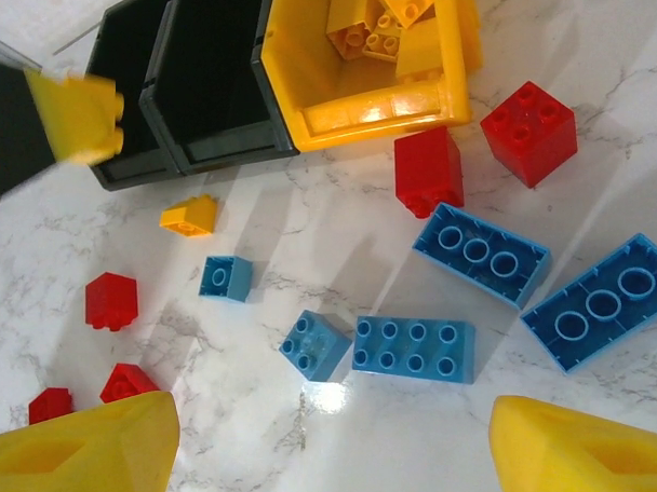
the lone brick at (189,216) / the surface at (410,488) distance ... 253 millimetres
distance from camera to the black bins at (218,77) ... 388 millimetres
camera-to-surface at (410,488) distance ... 222 millimetres
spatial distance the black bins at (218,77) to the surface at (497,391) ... 342 millimetres
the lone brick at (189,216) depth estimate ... 349 millimetres
